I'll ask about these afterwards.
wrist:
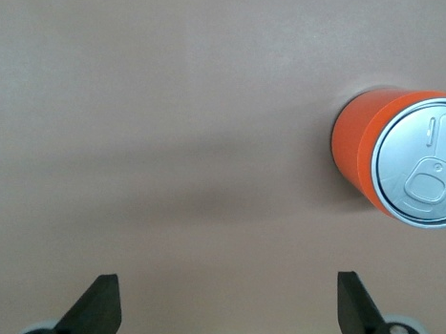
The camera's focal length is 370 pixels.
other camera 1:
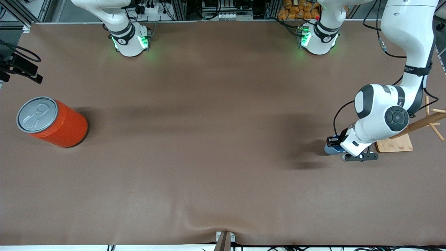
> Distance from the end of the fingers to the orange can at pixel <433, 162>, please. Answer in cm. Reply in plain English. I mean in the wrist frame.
37.5 centimetres, roughly.
